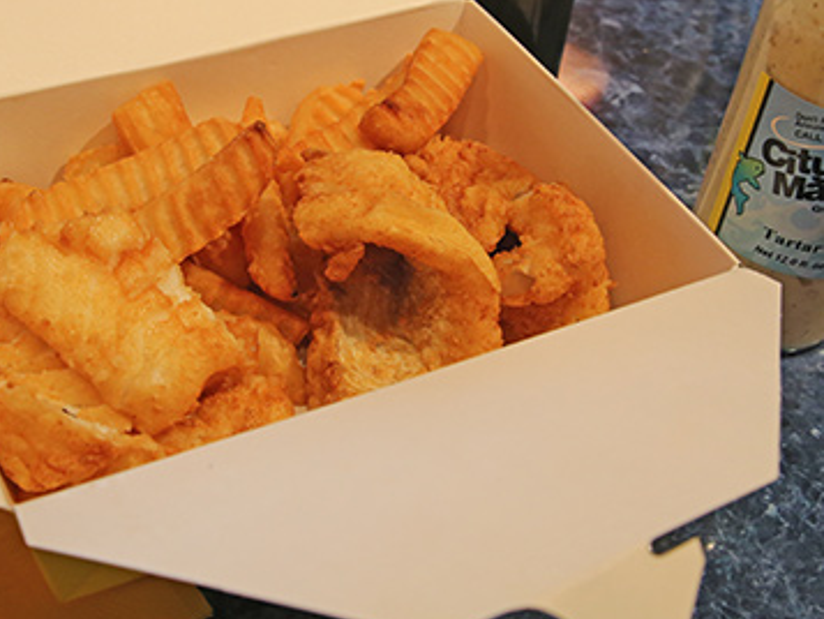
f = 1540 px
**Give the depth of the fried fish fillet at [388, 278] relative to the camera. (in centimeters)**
43.2 cm.

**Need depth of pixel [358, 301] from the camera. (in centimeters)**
42.9 cm.

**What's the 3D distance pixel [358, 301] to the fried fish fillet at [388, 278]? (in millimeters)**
11 mm.

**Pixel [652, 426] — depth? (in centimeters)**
37.2 cm.

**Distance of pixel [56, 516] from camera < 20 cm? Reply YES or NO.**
NO.

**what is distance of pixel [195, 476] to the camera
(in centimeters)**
35.8 cm.

